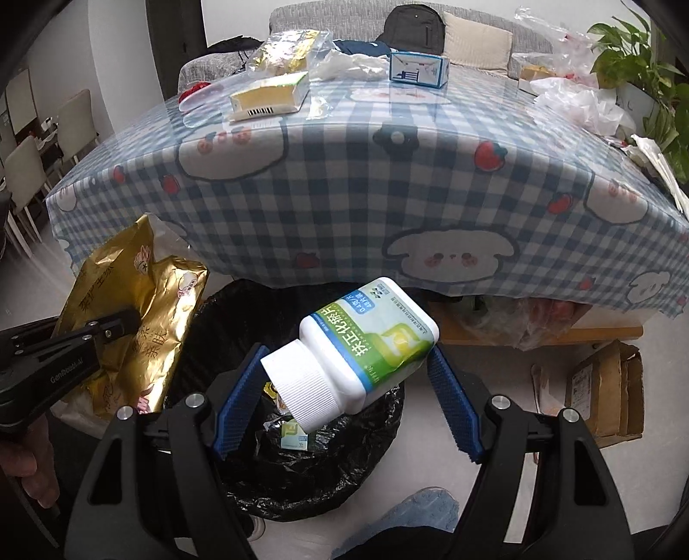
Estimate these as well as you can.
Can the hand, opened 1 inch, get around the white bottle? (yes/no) No
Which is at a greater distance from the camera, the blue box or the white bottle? The blue box
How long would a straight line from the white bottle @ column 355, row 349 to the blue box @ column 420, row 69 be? 12.8 inches
